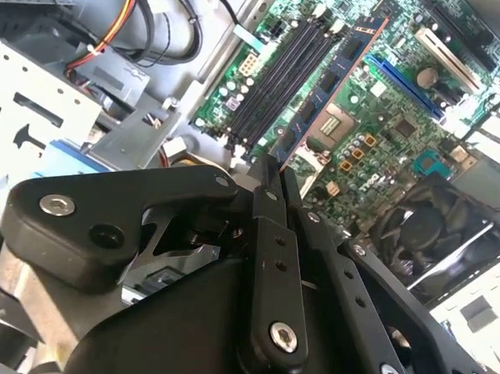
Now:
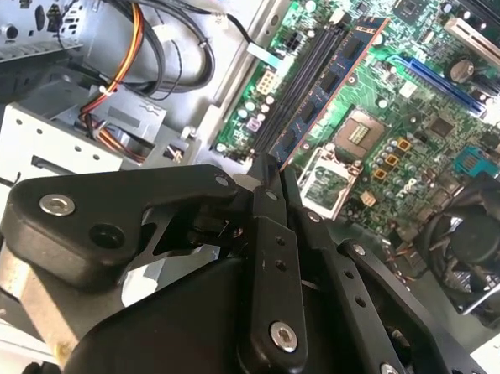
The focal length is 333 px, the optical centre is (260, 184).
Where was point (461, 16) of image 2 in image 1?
[430, 27]
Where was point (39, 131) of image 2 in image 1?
[24, 68]
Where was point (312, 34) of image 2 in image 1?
[295, 25]
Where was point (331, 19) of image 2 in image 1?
[314, 13]
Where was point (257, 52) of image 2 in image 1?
[243, 35]
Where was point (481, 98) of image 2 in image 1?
[442, 105]
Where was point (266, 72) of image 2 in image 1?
[249, 55]
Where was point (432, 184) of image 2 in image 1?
[392, 181]
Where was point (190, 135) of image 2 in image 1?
[171, 106]
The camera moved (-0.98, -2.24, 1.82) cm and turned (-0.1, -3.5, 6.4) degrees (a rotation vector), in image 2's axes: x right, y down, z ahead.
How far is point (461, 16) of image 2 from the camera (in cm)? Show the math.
Same point in image 1: (430, 27)
Lens distortion: small
Without the rotation = (430, 27) rotated by (0.1, 3.5, -6.4) degrees = (437, 1)
Parallax in x = 437 - 461 = -24 px
Pixels from centre = 437 - 260 = 177 px
Depth = (focal length · move right - pixels from centre · move ahead) / parallax = (333 · (-0.98) - 177 · 1.82) / (-24) = (-326.34 - 322.14) / (-24) = -648.48 / (-24) = 27.0 cm
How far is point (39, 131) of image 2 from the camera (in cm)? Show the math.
Same point in image 1: (24, 68)
Lens distortion: small
Without the rotation = (24, 68) rotated by (0.1, 3.5, -6.4) degrees = (42, 97)
Parallax in y = 97 - 131 = -34 px
Pixels from centre = 97 - 184 = -87 px
Depth = (focal length · move down - pixels from centre · move ahead) / parallax = (333 · (-2.24) - (-87) · 1.82) / (-34) = (-745.92 - (-158.34)) / (-34) = -587.58 / (-34) = 17.3 cm
